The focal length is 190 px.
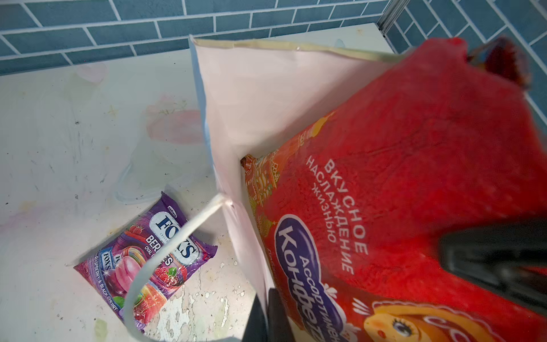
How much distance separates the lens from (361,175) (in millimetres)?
95

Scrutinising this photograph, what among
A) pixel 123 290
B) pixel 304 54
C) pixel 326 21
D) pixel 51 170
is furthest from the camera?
pixel 326 21

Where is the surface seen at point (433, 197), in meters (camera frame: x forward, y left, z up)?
(0.077, -0.067, -0.005)

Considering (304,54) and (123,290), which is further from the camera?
(123,290)

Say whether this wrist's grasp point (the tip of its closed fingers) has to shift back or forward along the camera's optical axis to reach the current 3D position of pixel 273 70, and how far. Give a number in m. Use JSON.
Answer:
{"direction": "forward", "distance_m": 0.023}

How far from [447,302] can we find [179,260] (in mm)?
309

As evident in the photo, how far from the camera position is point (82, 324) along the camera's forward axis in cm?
27.7

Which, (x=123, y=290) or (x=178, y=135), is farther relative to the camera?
(x=178, y=135)

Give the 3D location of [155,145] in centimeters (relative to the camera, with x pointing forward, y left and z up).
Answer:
(36.8, 21.4, 6.9)

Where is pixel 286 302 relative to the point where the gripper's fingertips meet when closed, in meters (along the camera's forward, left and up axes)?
(0.034, -0.013, -0.025)

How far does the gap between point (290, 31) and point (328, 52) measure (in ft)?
1.757

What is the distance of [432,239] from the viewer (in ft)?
0.254

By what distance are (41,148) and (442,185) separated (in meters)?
0.526

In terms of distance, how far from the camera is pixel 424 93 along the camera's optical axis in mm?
81

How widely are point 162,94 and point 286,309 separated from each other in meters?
0.438

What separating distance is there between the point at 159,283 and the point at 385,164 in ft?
1.059

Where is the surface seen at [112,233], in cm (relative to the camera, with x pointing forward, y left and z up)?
(31.5, 25.5, -7.7)

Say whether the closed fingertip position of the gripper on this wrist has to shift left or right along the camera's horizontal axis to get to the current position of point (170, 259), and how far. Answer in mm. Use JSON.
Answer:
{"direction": "left", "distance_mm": 148}

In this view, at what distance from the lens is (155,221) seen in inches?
12.27

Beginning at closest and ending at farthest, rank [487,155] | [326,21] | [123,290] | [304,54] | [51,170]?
1. [487,155]
2. [304,54]
3. [123,290]
4. [51,170]
5. [326,21]

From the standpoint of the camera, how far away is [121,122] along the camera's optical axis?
368mm

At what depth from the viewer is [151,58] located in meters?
0.419

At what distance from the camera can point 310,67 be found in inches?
4.64

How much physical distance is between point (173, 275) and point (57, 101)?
1.232ft

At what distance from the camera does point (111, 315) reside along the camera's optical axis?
0.286 metres

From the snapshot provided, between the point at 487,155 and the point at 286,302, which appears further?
the point at 286,302

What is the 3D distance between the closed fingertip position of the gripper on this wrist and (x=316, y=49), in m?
0.128
